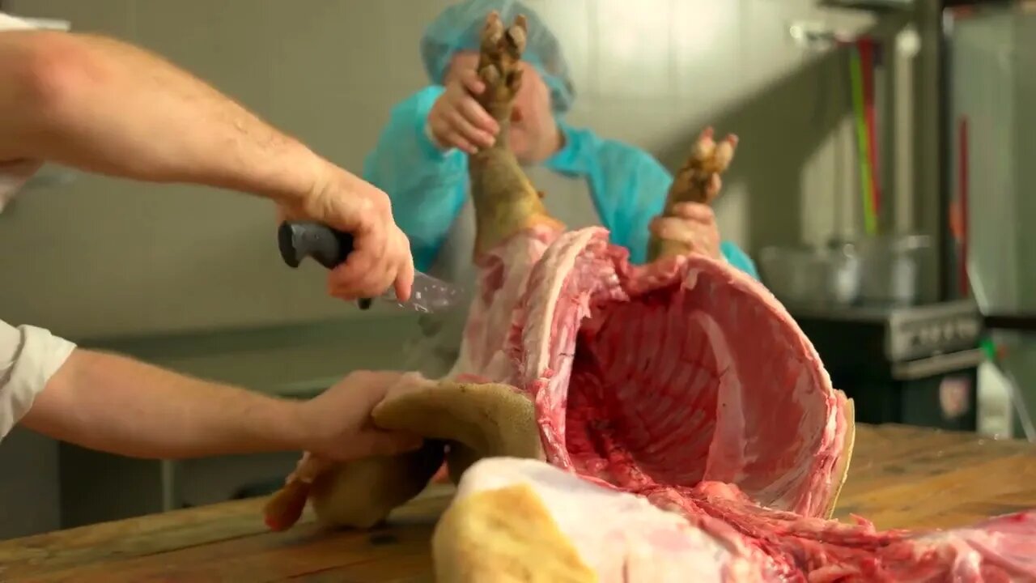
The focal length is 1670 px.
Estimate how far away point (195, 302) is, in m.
2.56
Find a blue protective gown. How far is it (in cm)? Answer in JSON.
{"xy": [447, 181], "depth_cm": 242.8}
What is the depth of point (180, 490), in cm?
246.7
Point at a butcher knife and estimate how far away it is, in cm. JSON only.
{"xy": [337, 254], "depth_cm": 154.7}
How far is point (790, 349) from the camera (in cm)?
182.0
